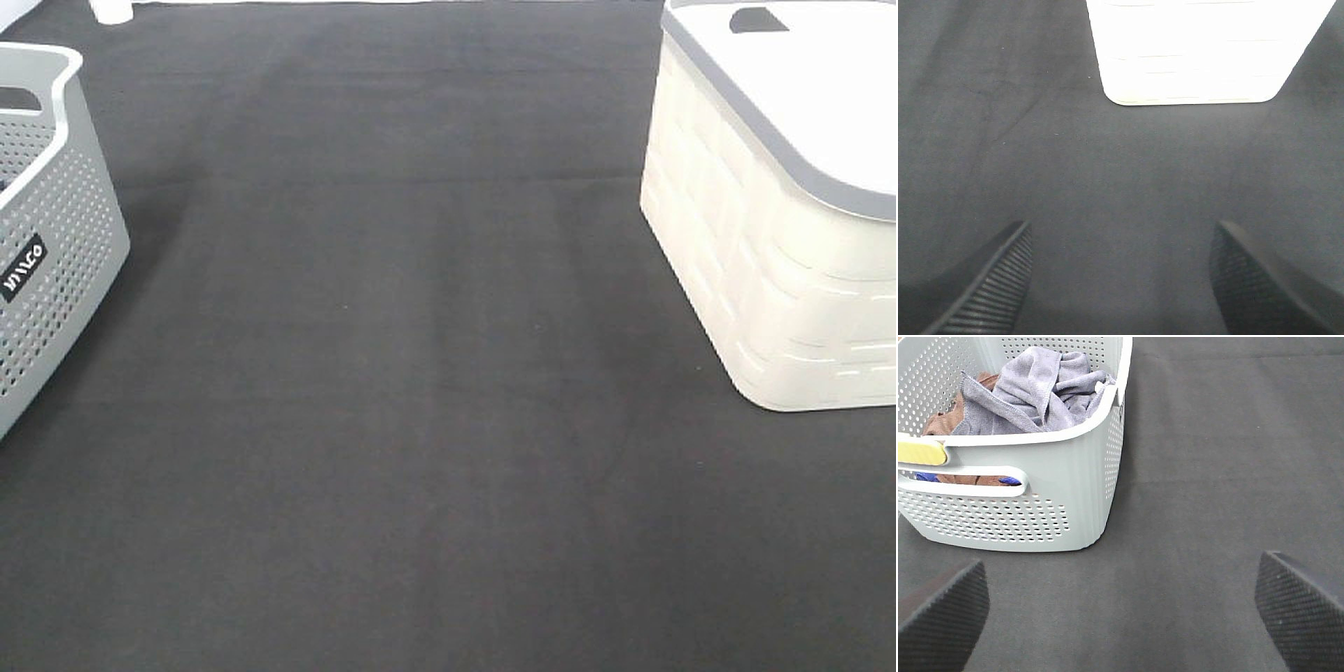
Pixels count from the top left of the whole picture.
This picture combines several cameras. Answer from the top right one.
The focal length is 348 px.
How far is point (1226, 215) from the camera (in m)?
0.35
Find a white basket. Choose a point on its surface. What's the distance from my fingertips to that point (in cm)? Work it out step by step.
Where the fingertips would meet: at (1121, 246), depth ≈ 12.0 cm
White basket: at (1205, 55), depth ≈ 35.1 cm
Ahead = object depth − fingertip depth = 35.1 − 12.0 = 23.1 cm
Right of the fingertips ≈ 8.5 cm
Down from the fingertips ≈ -13.1 cm
Distance = √(ahead² + right² + down²) = √(23.1² + 8.5² + (-13.1)²) = 27.9 cm
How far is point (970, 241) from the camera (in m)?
0.34
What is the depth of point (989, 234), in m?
0.34
